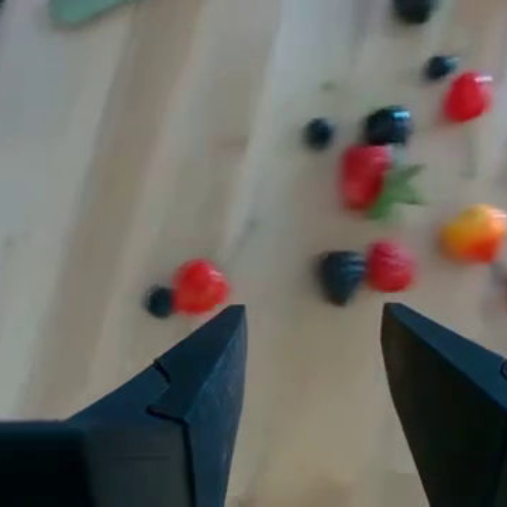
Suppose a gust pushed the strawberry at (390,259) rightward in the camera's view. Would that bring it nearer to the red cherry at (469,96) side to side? Yes
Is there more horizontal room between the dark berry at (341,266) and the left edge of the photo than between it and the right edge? Yes
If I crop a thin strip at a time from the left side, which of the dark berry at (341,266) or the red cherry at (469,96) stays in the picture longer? The red cherry
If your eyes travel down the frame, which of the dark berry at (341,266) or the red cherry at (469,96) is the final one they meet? The dark berry
